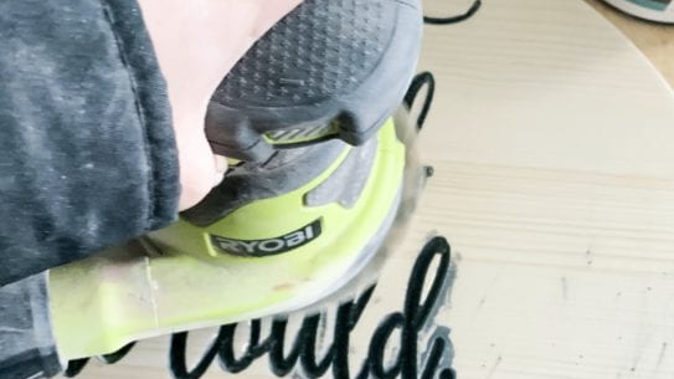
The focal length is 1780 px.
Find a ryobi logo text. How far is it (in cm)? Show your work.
Location: (268, 242)
Endpoints: (216, 249), (319, 234)
Span in pixels = sqrt((319 - 216)^2 + (249 - 234)^2) = 104 px
Actual span: about 3.7 cm
Depth = focal length * actual span / span in pixels = 1780 * 3.7 / 104 = 63.3 cm
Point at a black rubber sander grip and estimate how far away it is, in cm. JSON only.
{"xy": [323, 62], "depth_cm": 51.4}
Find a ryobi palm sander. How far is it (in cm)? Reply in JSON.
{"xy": [243, 224], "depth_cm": 61.3}
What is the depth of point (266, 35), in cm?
51.6
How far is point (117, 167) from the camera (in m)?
0.480
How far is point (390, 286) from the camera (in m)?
0.678
